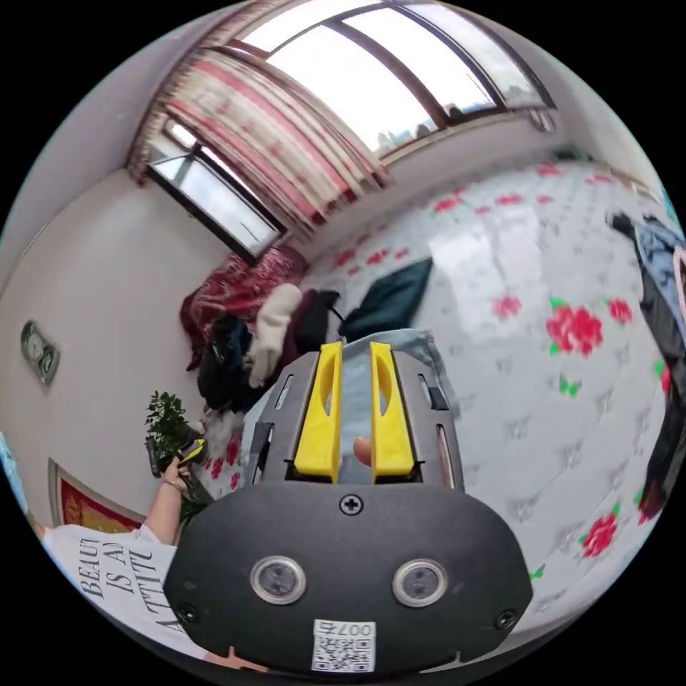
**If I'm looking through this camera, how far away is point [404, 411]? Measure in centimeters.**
8 cm

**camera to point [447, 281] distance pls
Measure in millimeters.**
510 mm

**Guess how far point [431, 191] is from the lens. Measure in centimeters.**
97 cm

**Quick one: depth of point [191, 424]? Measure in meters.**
1.11 m

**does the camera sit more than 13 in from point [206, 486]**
yes

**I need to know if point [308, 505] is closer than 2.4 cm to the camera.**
no

